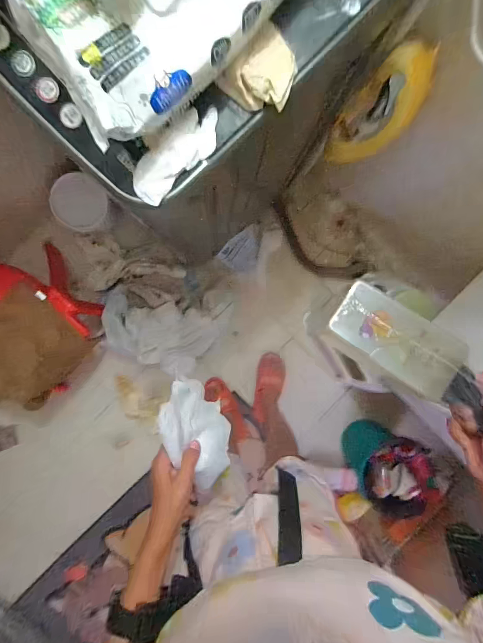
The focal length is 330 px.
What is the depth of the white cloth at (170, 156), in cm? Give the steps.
Opposite edges: (135, 193), (218, 113)
Physical span ≈ 11.8 cm
Span in pixels = √((218 - 135)² + (193 - 113)²) = 115 px
Depth = focal length · physical span / span in pixels = 330 · 11.8 / 115 = 33.9 cm
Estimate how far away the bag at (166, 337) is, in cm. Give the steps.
Opposite edges: (101, 320), (229, 320)
Physical span ≈ 42.3 cm
Span in pixels = 229 - 101 = 128 px
Depth = focal length · physical span / span in pixels = 330 · 42.3 / 128 = 109.1 cm
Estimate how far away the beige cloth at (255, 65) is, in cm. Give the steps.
Opposite edges: (280, 32), (225, 94)
Physical span ≈ 8.0 cm
Span in pixels = √((280 - 225)² + (94 - 32)²) = 83 px
Depth = focal length · physical span / span in pixels = 330 · 8.0 / 83 = 31.8 cm
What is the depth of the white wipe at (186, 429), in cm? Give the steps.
Opposite edges: (172, 383), (219, 477)
Physical span ≈ 15.1 cm
Span in pixels = √((219 - 172)² + (477 - 383)²) = 105 px
Depth = focal length · physical span / span in pixels = 330 · 15.1 / 105 = 47.5 cm
